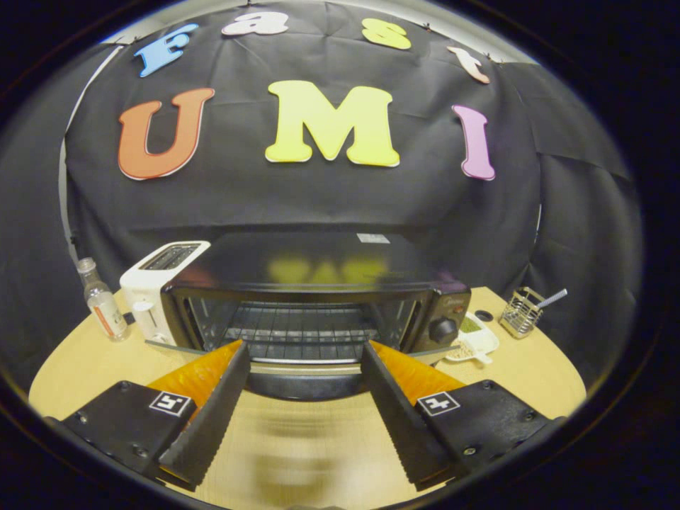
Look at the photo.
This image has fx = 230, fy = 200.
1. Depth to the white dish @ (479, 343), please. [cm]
36.4 centimeters
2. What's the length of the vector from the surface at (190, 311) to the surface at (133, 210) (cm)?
50.5 centimeters
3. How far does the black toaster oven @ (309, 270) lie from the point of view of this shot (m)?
0.245 meters
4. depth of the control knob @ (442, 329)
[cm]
22.8 centimeters
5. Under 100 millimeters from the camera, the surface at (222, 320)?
No
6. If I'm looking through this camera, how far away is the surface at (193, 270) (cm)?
22.0 centimeters
